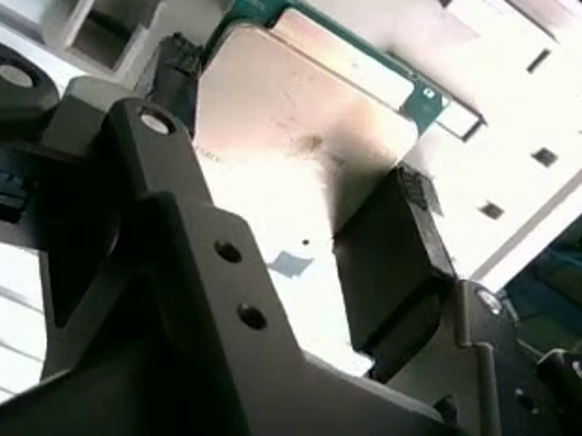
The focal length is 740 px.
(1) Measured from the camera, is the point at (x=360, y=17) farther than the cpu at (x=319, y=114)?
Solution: yep
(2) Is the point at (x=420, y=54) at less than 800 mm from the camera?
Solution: yep
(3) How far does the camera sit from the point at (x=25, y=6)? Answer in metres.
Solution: 0.340 m
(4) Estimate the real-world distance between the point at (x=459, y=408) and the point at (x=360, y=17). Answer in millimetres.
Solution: 271 mm
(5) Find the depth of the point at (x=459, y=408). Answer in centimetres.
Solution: 10.3 cm
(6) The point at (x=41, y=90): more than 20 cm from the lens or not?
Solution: nope
